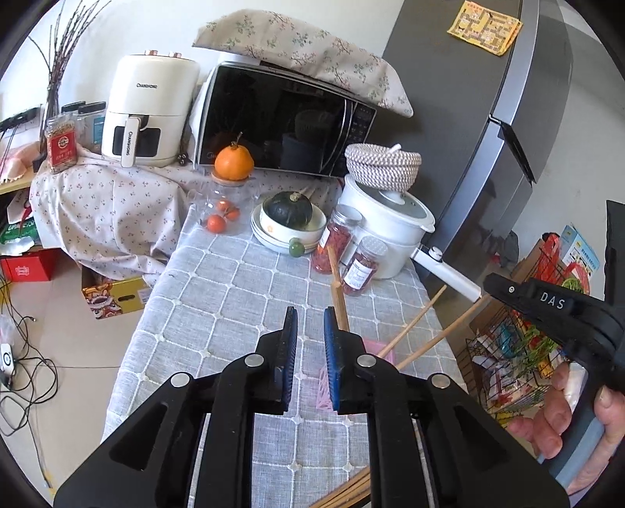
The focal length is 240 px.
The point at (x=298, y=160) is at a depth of 60.7 centimetres.
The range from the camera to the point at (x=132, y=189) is 43.6 centimetres.
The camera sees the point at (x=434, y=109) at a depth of 59.1 centimetres.
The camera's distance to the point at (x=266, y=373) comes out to 7.7 centimetres.
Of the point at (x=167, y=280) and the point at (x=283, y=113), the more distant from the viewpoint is the point at (x=283, y=113).
